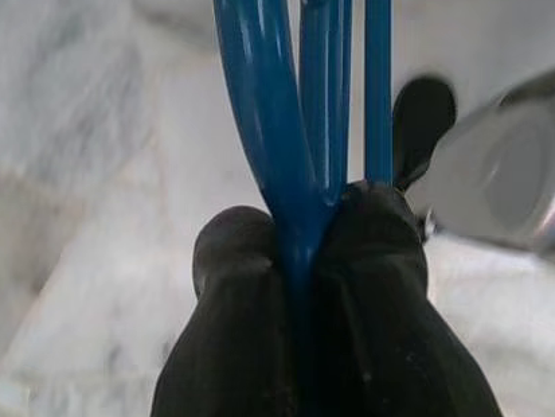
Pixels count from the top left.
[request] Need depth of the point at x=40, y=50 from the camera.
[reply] Roughly 25.3 in
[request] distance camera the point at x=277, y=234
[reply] Roughly 3.3 in
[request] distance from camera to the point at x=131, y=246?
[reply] Roughly 26.4 in
